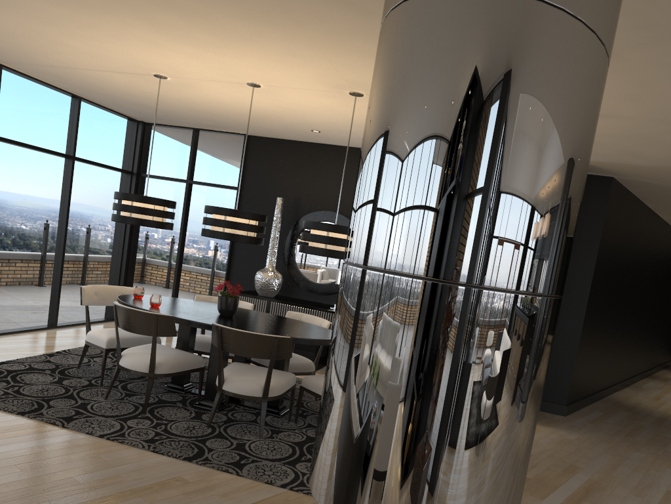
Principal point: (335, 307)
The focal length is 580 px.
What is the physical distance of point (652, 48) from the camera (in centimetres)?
290

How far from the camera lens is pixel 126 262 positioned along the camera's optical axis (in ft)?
26.0

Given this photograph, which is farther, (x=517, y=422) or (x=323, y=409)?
(x=323, y=409)

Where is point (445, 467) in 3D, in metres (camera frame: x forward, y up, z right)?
(1.27, -0.35, 0.24)

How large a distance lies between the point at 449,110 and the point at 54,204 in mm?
6524

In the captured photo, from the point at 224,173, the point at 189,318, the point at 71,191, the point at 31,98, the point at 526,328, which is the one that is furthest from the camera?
the point at 224,173

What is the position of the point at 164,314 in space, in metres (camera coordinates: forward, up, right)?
(4.60, -0.05, -1.36)

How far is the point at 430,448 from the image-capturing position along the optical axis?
4.13ft

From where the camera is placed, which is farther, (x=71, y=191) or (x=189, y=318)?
(x=71, y=191)

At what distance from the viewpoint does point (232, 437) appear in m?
4.25

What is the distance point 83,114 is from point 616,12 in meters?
6.75

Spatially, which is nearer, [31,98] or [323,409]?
[323,409]

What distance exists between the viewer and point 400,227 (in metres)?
1.25

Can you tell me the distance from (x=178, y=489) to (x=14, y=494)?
834 millimetres

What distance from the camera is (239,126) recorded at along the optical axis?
701cm

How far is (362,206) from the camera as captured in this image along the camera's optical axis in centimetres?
136

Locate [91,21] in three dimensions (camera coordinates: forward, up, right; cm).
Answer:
(390, 192, -164)

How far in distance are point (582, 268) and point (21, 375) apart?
577 cm

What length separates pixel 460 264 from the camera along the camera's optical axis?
1.22 metres

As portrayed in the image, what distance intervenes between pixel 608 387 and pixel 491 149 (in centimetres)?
812

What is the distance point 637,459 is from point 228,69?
16.3 ft

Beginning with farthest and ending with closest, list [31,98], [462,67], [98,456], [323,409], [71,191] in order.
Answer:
1. [71,191]
2. [31,98]
3. [98,456]
4. [323,409]
5. [462,67]

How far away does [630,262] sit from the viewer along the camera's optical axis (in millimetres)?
7886
